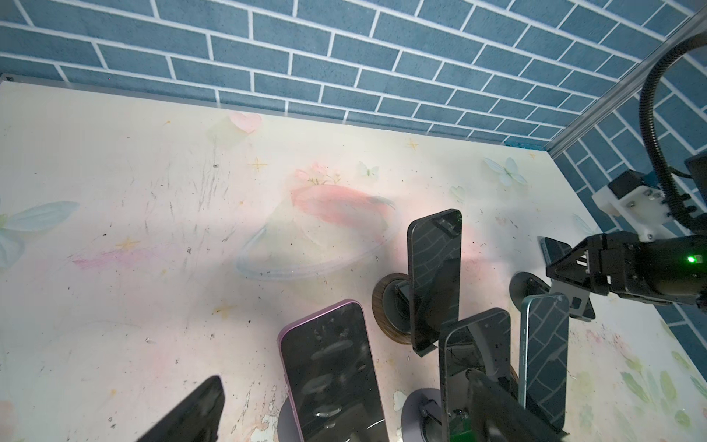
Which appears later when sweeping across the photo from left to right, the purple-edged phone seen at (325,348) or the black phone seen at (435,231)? The black phone
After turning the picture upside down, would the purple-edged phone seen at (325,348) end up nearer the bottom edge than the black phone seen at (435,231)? No
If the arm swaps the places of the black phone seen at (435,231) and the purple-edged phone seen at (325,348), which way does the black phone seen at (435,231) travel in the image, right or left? Left
